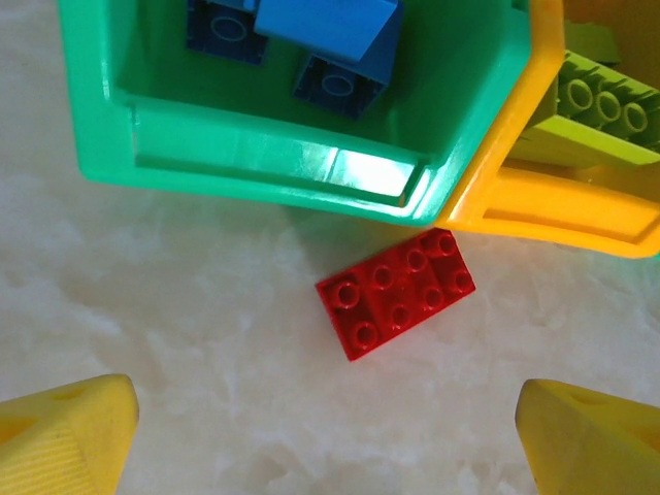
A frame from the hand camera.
<question>How far away from the viewer does the spot at pixel (602, 466) sit?
a. 0.021 metres
b. 0.067 metres
c. 0.045 metres
d. 0.031 metres</question>
<answer>b. 0.067 metres</answer>
<question>Report the depth value at the spot at pixel (306, 163).
a. 0.064 metres
b. 0.132 metres</question>
<answer>b. 0.132 metres</answer>
<question>How far is the spot at pixel (316, 389) from me, looking through this camera?
a. 0.078 metres
b. 0.161 metres</question>
<answer>b. 0.161 metres</answer>
<question>In the actual world, the spot at pixel (602, 466) is how far from the spot at pixel (620, 362)?
a. 0.120 metres
b. 0.299 metres
c. 0.189 metres</question>
<answer>c. 0.189 metres</answer>
